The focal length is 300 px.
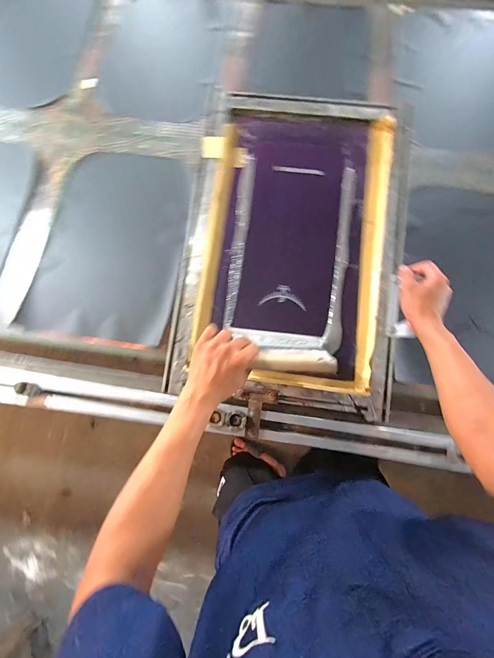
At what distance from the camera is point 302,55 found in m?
0.850

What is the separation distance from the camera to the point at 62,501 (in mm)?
1286

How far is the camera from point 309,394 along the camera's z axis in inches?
22.53

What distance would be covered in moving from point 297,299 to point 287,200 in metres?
0.219

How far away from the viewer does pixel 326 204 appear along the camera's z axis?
2.088ft

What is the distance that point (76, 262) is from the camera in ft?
2.225

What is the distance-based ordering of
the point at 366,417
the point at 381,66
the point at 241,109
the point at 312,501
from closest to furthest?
the point at 312,501, the point at 366,417, the point at 241,109, the point at 381,66

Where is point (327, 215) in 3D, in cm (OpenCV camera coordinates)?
(16.8, -23.6, 63.4)

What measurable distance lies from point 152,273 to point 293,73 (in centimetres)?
70.6

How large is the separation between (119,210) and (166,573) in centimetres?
132.2

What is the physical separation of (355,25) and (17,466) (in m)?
2.006

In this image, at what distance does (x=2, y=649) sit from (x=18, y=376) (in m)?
1.203

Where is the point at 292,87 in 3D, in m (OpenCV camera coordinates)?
(0.126, -0.675, 0.851)

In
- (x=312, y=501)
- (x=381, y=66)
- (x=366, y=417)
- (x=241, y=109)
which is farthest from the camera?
(x=381, y=66)

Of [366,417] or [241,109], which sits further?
[241,109]

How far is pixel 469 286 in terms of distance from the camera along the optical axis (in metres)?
0.672

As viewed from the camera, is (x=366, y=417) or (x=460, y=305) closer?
(x=366, y=417)

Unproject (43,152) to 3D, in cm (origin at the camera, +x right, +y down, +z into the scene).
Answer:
(-50.5, -43.8, 75.7)

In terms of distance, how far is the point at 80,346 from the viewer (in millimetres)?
639

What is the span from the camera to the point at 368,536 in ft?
0.985

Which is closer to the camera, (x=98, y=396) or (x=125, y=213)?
(x=98, y=396)

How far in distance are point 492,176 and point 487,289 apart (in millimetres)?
289

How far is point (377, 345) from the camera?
1.899 ft
